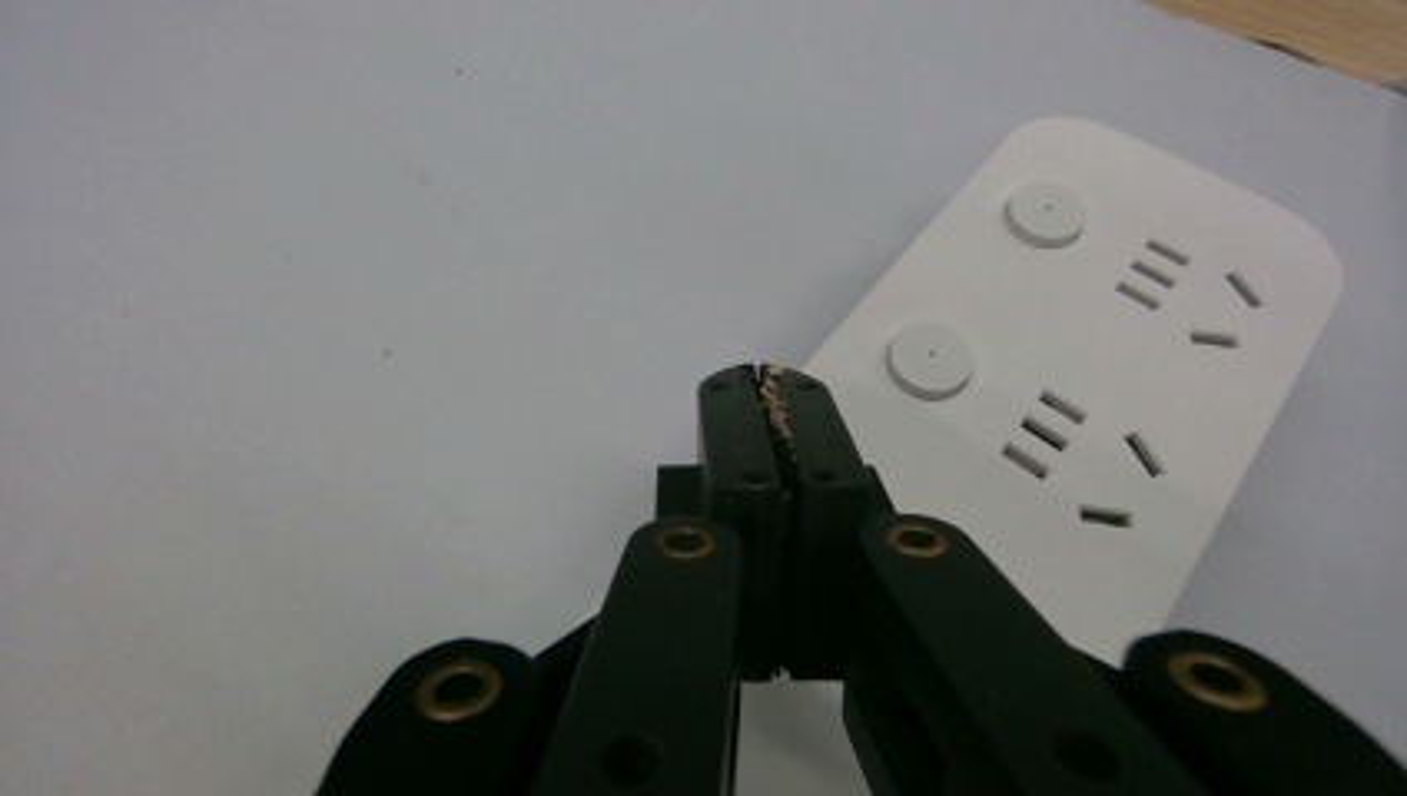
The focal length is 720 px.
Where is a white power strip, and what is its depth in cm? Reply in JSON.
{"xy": [1056, 366], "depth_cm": 12.7}
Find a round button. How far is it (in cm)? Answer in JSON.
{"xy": [1043, 207], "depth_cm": 14.2}
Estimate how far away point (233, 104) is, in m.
0.215
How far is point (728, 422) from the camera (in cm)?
9.1
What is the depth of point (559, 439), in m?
0.157
